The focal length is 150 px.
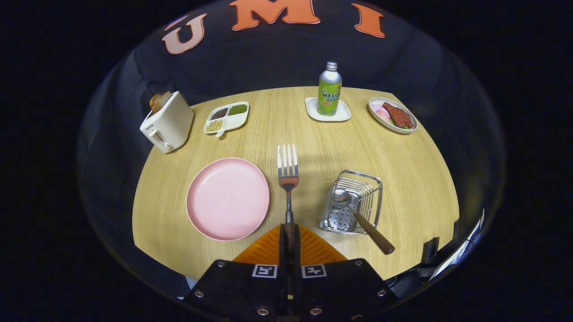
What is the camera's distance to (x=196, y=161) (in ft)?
1.231

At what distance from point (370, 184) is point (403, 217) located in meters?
0.127

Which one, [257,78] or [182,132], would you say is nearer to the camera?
[182,132]

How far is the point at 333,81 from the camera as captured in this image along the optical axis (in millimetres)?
297

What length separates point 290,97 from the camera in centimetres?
50.9

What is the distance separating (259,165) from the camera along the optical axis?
1.152 feet

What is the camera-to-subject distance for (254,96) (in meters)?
0.547

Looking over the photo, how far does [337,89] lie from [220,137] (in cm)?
37.7

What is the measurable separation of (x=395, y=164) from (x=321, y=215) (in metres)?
0.245

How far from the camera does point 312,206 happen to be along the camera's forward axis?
28.6cm

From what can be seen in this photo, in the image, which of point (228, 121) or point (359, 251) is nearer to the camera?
point (359, 251)

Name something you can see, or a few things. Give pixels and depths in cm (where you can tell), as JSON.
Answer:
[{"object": "green soda bottle", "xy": [330, 89], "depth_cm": 32.1}, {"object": "white toaster", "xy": [168, 121]}, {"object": "pink plate", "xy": [227, 197], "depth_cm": 30.2}, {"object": "wire cutlery holder", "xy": [353, 202]}, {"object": "round wooden table", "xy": [403, 179], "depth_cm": 28.6}, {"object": "fork", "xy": [288, 172]}]

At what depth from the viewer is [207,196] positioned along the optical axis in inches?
11.95

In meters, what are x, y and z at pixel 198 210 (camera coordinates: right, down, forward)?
(-0.214, 0.118, 0.281)

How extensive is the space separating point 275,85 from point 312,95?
0.776ft

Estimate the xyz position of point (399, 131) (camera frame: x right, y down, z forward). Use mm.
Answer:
(338, -127, 350)

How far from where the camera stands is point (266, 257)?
0.082m

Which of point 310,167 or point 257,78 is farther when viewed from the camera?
point 257,78
